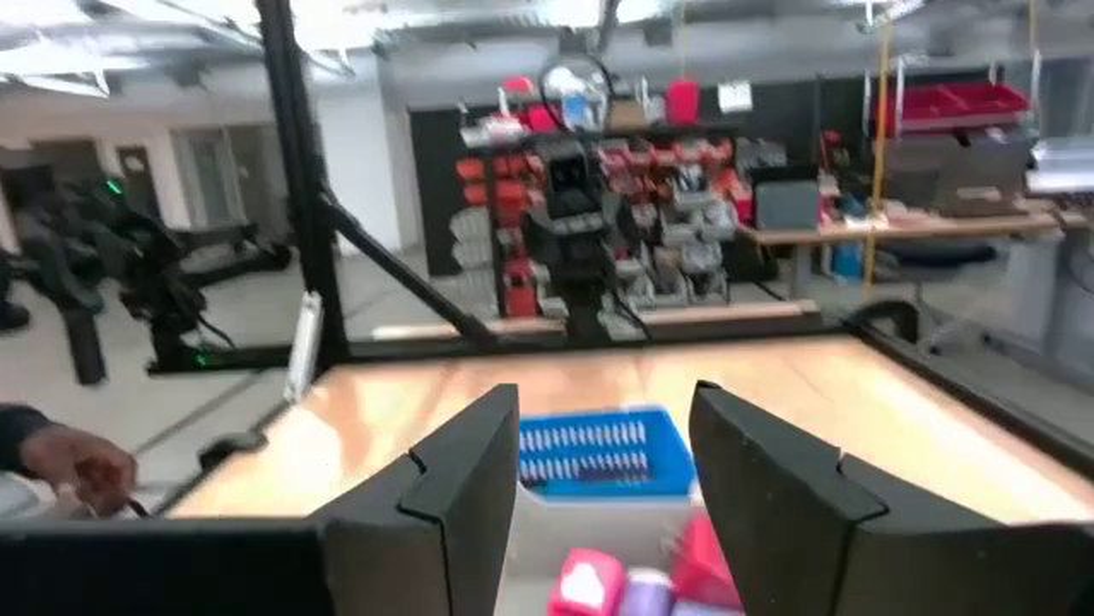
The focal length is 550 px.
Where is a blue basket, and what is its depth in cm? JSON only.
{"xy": [609, 454], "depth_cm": 43.9}
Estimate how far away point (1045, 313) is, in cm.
253.8
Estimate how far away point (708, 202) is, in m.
2.22
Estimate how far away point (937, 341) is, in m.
2.85
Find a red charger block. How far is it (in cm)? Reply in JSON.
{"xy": [594, 570], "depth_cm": 30.2}
